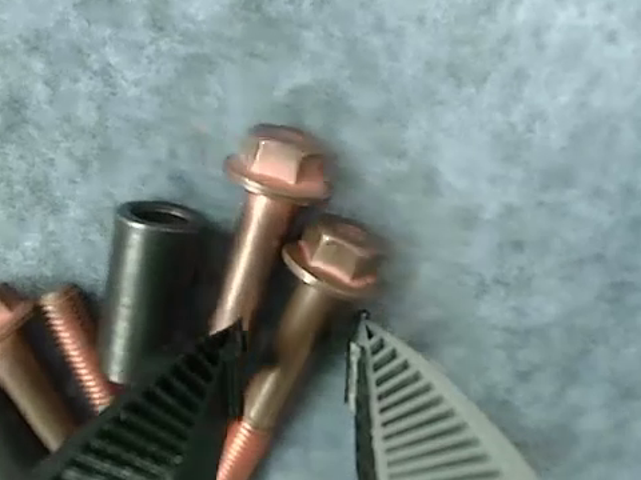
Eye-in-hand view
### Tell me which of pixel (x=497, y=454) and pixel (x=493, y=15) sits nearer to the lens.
Pixel (x=497, y=454).

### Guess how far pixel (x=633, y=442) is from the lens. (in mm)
About 132 millimeters.

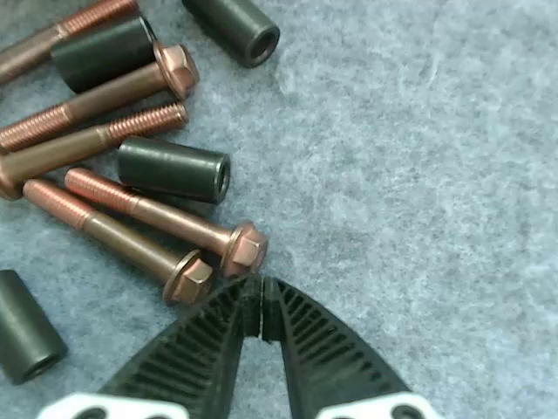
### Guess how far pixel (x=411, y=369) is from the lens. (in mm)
About 131 millimeters.

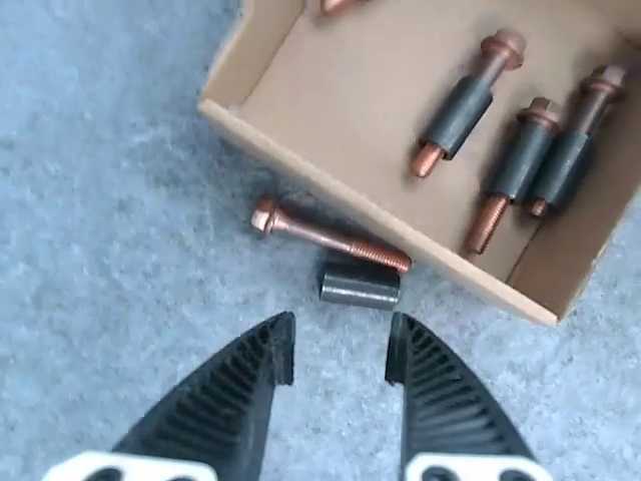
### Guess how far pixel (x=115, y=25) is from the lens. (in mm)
About 202 millimeters.

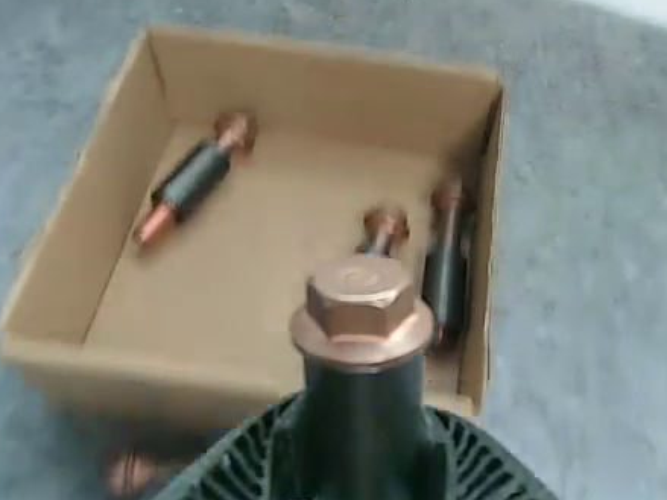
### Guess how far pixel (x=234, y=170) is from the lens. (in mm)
About 326 millimeters.

